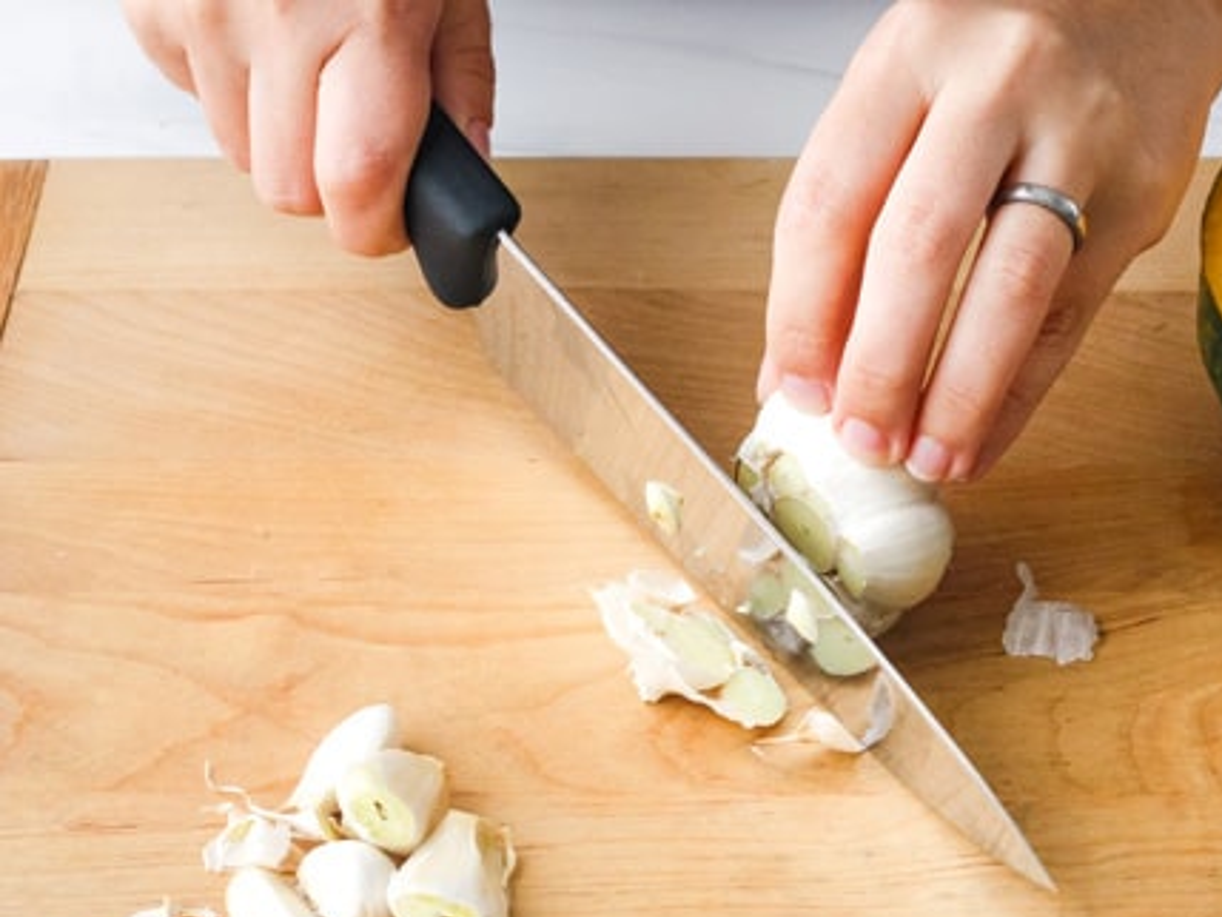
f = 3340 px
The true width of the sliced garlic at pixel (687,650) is 0.9 in.
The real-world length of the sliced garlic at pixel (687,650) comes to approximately 1.9 in.
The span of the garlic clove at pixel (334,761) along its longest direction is 1.2 in.
